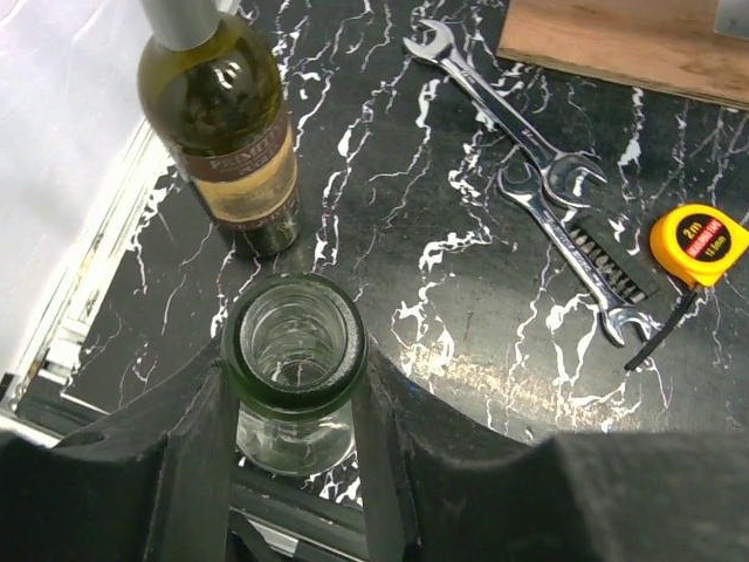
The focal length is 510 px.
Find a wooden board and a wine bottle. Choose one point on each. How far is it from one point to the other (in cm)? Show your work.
Wooden board: at (645, 43), depth ≈ 43.8 cm
Wine bottle: at (207, 76), depth ≈ 23.1 cm
Gap in the image plane ≈ 36.3 cm
Depth gap = 43.8 - 23.1 = 20.7 cm
Distance = √(gap in the image plane² + depth gap²) = √(36.3² + 20.7²) = 41.8 cm
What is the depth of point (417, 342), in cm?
39.6
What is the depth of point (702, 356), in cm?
37.6
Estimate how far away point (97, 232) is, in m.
0.456
